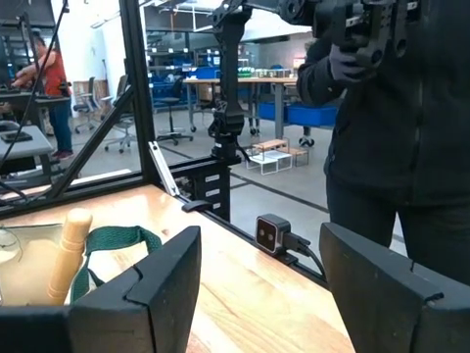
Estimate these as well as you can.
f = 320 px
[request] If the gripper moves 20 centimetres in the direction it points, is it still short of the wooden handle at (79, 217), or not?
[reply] no
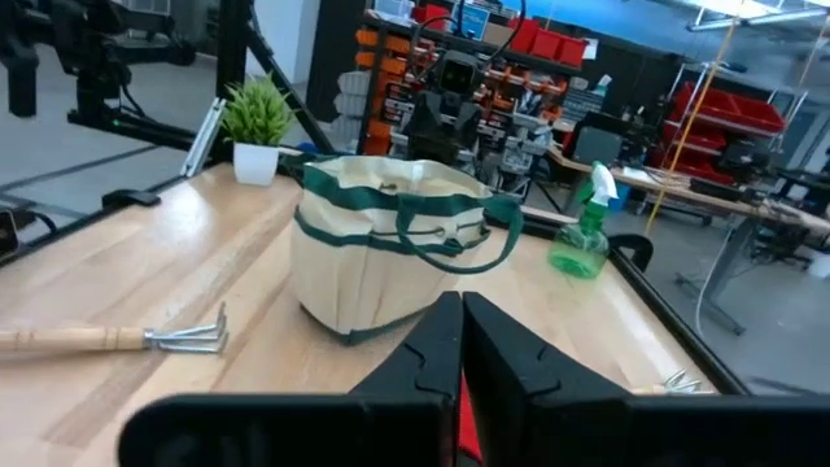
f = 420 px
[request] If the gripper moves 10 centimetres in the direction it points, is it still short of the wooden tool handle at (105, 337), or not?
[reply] yes
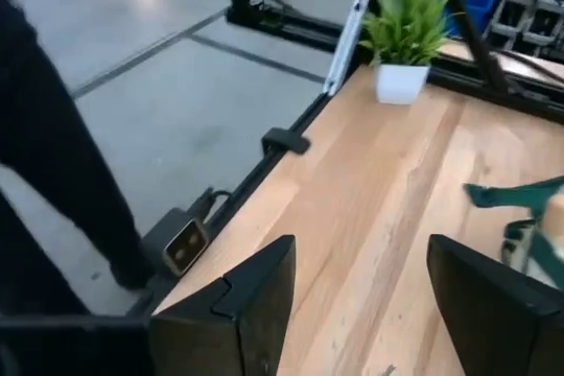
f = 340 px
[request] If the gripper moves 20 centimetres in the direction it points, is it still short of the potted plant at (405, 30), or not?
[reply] yes
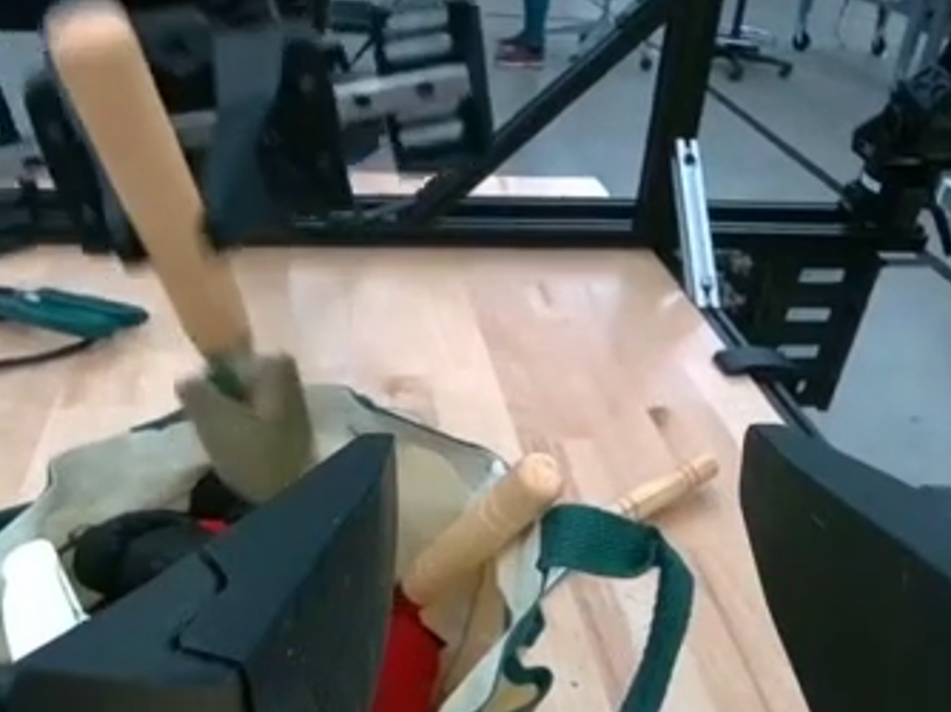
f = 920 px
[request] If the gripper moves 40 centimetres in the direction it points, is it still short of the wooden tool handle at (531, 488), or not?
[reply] no
